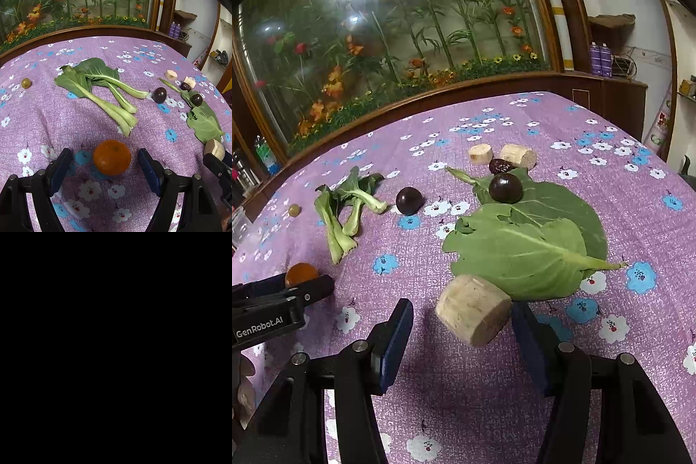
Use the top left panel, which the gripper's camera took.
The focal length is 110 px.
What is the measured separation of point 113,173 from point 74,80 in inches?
5.91

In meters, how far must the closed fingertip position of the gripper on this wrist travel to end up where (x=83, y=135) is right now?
0.03

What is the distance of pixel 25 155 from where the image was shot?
0.10 meters

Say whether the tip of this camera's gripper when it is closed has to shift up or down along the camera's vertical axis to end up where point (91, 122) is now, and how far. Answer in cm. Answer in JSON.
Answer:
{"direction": "up", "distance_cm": 3.1}

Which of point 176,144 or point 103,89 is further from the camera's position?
point 103,89

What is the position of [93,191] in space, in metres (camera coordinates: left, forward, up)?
(0.022, 0.094, -0.079)

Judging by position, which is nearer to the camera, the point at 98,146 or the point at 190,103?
the point at 98,146

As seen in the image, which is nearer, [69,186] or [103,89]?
[69,186]

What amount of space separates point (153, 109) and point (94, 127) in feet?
0.31

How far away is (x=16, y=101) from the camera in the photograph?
6.00 inches

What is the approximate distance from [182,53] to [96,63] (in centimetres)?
152.2

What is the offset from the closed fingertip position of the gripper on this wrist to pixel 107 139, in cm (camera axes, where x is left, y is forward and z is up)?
(-0.4, 0.2, 1.1)

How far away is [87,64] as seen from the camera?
196 mm

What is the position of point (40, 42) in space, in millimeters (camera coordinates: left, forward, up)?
(696, 679, 716)

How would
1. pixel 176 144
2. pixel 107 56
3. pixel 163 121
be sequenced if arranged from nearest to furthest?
pixel 176 144 < pixel 163 121 < pixel 107 56

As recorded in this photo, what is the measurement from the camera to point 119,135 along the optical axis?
0.14 metres

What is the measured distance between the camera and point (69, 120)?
0.14 m

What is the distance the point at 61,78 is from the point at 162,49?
426 mm

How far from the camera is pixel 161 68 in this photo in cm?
27.1

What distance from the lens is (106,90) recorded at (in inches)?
7.16

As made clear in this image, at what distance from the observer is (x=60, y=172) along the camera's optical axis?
0.08 metres

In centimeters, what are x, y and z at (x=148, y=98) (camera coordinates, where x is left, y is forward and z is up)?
(-5.6, 18.0, 2.9)

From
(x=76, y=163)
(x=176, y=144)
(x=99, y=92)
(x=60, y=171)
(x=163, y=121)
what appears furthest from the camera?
(x=99, y=92)

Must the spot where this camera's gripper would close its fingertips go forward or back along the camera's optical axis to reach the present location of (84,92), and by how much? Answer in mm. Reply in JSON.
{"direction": "forward", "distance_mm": 29}

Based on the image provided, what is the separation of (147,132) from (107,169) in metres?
0.08

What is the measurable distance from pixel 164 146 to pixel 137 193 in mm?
70

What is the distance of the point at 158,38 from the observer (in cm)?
99.4
